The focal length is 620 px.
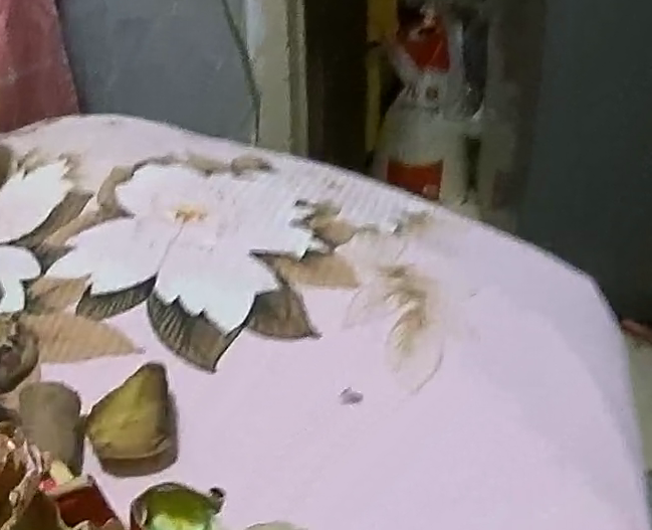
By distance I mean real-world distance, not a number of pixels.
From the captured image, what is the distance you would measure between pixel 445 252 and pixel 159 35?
1.682ft

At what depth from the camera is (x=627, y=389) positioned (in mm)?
232

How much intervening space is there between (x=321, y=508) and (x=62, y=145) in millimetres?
254

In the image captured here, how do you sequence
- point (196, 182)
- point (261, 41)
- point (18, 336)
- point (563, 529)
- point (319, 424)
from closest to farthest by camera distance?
point (563, 529) < point (319, 424) < point (18, 336) < point (196, 182) < point (261, 41)

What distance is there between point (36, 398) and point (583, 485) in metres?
0.17

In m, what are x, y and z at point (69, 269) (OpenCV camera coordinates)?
(-0.103, -0.001, 0.237)

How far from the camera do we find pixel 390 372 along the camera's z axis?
193 millimetres

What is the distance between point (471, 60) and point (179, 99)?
1.01 metres

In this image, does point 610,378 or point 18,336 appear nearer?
point 18,336

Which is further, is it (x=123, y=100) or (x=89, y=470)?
(x=123, y=100)

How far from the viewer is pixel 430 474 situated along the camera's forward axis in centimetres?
16.2

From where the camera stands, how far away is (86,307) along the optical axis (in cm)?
22.0

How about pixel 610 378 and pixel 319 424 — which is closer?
pixel 319 424

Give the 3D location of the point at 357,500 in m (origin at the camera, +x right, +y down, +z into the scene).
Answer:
(0.009, 0.060, 0.153)

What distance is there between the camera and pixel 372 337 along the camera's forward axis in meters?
0.20

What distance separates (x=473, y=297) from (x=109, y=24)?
579 millimetres

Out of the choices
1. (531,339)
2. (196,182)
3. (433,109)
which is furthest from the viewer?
(433,109)

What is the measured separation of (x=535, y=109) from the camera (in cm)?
96.8

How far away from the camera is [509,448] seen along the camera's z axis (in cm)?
17.2

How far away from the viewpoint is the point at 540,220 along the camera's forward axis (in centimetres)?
105.4

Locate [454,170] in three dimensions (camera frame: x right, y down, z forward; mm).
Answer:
(331, -248, 1557)

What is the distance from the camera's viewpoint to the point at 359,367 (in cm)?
19.5

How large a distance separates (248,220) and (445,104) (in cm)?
133.8
